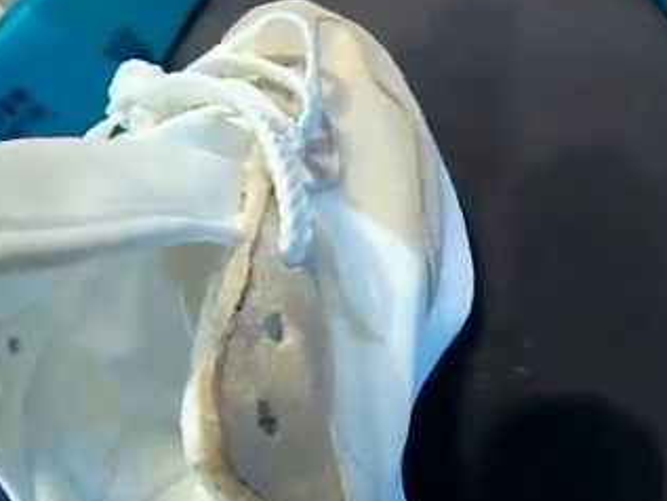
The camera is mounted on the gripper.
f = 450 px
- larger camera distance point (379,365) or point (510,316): Point (510,316).
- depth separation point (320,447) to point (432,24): 0.19 metres.
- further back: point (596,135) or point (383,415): Point (596,135).
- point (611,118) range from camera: 0.19 metres.
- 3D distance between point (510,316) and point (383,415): 0.09 metres.
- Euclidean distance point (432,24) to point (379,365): 0.25 metres.
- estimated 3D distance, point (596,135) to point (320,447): 0.19 metres.
